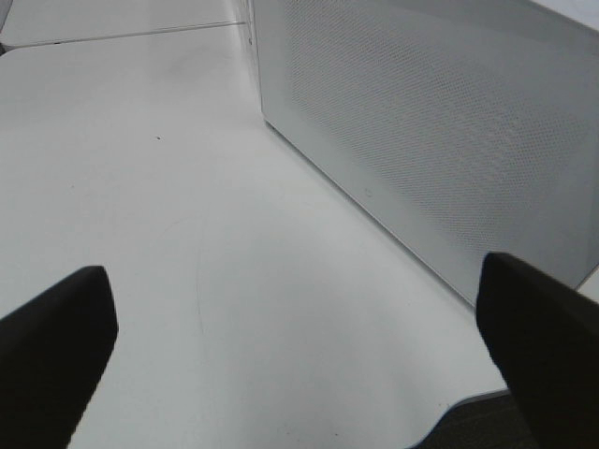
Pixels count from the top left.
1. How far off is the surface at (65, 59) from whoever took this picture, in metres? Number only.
0.663
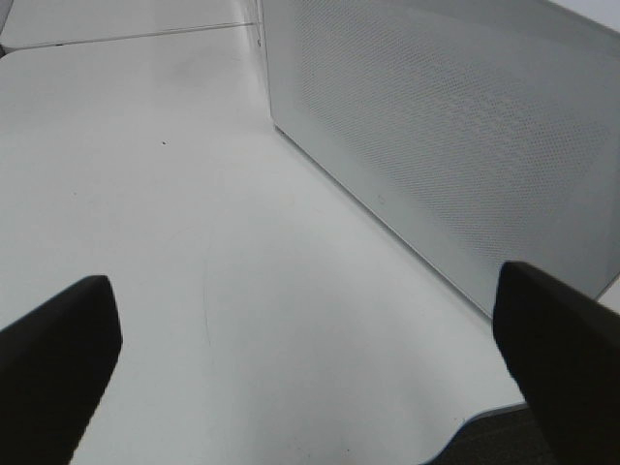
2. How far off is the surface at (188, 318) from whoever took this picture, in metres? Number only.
0.409
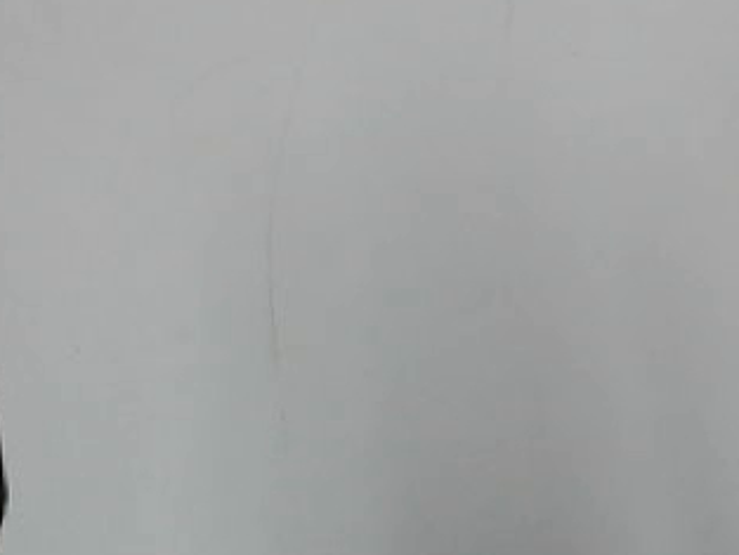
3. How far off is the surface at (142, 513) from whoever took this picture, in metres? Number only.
0.374
